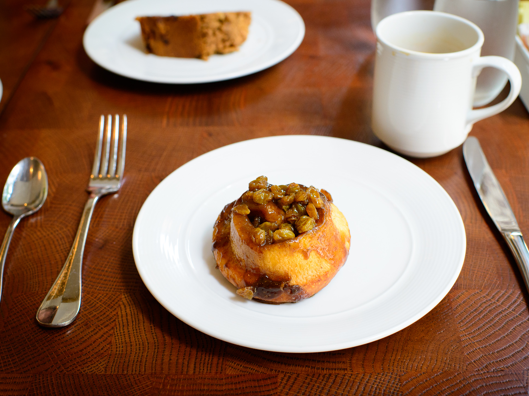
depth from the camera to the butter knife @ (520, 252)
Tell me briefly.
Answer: Close to 403 mm.
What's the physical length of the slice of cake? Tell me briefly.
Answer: 99 mm, roughly.
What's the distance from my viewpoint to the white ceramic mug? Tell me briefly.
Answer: About 436 mm from the camera.
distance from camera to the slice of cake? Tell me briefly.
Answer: Estimated at 585 mm.
